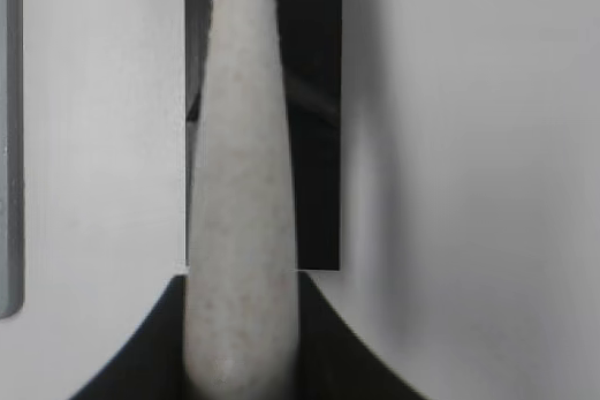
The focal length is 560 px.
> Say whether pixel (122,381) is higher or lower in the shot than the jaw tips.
Lower.
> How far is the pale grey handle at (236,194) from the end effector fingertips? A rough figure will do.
4 cm.
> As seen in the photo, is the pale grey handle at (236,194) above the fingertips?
Yes.
